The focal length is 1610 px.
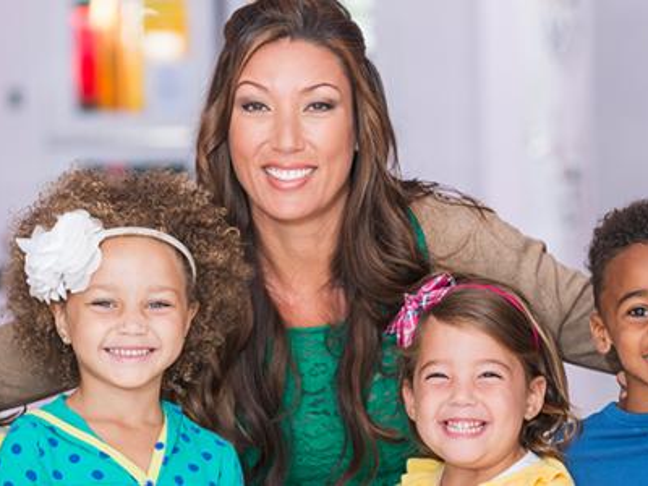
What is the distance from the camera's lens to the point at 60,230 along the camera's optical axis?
8.12 ft

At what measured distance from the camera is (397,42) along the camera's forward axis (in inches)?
281

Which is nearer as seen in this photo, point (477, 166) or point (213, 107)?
point (213, 107)

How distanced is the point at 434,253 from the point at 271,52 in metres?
0.47

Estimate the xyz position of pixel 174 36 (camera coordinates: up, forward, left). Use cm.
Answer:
(101, 781, 73)

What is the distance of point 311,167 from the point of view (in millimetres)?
2821

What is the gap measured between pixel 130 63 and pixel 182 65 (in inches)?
10.0

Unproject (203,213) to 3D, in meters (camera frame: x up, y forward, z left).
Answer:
(0.05, 2.66, 0.20)

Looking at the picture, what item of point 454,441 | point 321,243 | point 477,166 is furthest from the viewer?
point 477,166

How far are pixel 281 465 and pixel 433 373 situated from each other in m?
0.41

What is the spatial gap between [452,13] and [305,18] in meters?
4.37

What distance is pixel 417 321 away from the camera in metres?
2.58

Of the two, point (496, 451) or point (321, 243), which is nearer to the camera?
point (496, 451)

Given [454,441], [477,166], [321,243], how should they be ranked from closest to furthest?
[454,441] < [321,243] < [477,166]

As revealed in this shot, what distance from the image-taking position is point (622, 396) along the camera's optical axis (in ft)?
8.80

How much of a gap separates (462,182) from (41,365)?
4593 millimetres

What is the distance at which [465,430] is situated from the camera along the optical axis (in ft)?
8.09

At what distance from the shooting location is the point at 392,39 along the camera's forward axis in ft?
23.4

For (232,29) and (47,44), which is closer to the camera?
(232,29)

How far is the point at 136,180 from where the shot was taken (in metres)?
2.66

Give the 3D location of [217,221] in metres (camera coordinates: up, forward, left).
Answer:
(0.04, 2.70, 0.18)

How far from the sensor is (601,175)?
4677mm

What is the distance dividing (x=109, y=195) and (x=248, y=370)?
1.38ft
